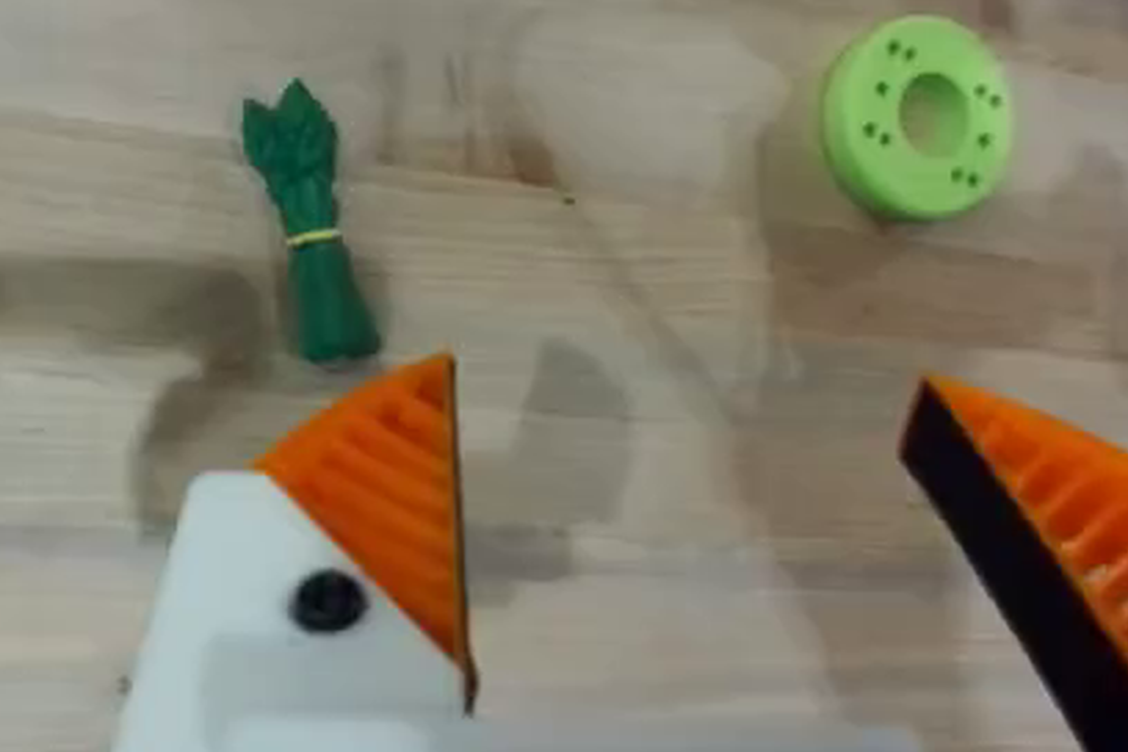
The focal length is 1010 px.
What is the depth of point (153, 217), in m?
0.365
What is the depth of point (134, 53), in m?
0.363
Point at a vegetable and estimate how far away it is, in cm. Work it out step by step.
Location: (305, 258)
Endpoints: (279, 95), (345, 361)
Size in pixels = √((345 - 279)² + (361 - 95)²) = 274 px
Actual size ≈ 9.7 cm
Depth = focal length × actual size / size in pixels = 1010 × 9.7 / 274 = 35.8 cm
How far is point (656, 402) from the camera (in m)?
0.423
